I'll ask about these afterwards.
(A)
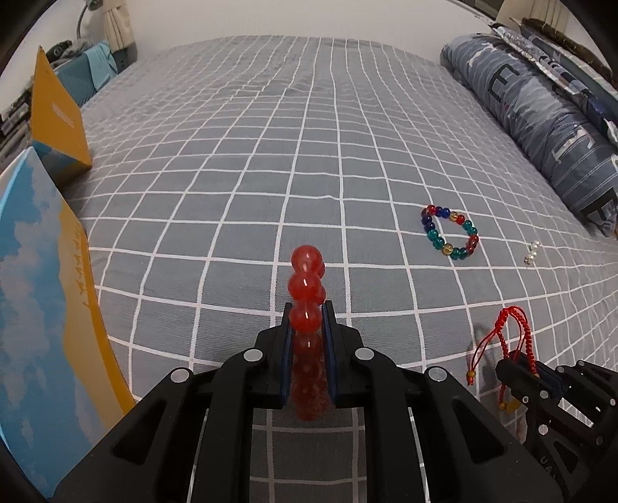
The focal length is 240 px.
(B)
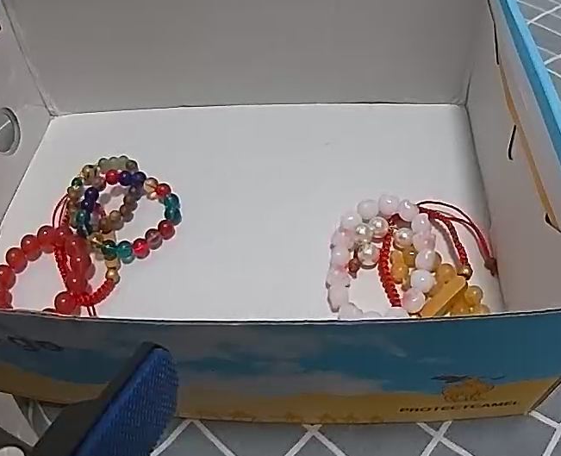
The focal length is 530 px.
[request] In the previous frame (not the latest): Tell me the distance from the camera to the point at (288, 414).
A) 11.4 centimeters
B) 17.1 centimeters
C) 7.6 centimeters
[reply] A)
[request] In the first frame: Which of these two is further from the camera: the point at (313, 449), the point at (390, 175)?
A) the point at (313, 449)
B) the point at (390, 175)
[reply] B)
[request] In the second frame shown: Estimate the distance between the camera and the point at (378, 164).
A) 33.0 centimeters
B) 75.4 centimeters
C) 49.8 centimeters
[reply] A)
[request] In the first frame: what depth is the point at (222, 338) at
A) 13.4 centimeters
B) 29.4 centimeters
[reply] A)
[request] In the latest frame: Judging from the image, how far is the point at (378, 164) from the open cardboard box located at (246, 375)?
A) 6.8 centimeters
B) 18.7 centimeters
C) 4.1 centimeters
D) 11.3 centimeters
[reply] B)
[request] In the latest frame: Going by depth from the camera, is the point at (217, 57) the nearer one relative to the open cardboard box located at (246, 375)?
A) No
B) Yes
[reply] A)
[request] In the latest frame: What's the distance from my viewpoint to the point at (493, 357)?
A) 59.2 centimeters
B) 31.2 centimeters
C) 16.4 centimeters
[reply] C)
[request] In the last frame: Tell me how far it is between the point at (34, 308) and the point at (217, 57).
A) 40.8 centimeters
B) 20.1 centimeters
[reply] B)
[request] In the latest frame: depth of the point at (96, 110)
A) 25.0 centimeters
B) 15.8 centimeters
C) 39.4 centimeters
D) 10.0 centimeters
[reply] C)
